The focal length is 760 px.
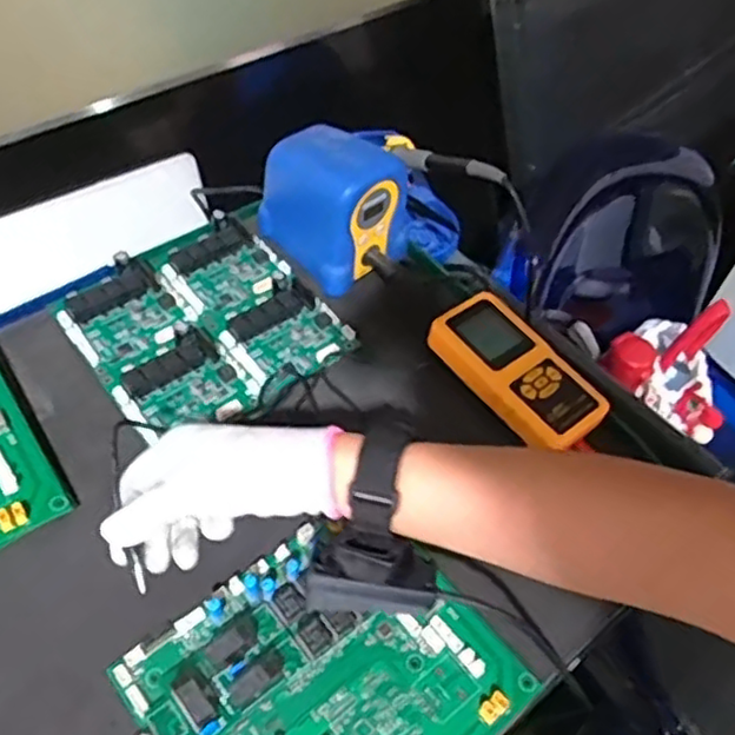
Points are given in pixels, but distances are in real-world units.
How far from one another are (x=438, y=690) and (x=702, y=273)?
81.9cm

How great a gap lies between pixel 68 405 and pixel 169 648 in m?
0.20

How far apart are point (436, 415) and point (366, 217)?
16.9cm

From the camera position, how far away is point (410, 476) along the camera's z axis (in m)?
0.39

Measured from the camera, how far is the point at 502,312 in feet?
2.05

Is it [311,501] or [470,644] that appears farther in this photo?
[470,644]

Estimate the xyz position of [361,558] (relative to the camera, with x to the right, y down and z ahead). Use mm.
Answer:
(-3, 98, 391)

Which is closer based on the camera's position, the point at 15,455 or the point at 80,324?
the point at 15,455

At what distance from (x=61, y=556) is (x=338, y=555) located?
206 mm

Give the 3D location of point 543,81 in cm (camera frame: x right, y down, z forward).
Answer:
(23.3, -37.8, 101.1)

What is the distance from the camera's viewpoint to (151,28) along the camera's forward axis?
1.82 metres

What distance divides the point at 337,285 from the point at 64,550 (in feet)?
0.97

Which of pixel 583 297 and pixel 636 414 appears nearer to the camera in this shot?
pixel 636 414

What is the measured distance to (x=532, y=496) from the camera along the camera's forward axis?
35.9 cm

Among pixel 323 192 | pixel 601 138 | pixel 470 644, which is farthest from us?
pixel 601 138

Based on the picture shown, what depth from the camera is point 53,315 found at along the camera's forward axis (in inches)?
24.11

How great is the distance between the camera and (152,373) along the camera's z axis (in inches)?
22.68

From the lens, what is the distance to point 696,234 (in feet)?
3.37

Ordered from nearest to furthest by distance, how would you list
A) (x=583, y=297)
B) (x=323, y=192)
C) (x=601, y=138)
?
(x=323, y=192), (x=601, y=138), (x=583, y=297)

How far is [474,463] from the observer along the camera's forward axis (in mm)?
377

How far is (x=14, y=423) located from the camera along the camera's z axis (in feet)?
1.76

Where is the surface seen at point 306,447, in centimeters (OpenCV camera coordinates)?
(-3.3, 4.3, 41.3)

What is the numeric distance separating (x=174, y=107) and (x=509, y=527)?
1.10m
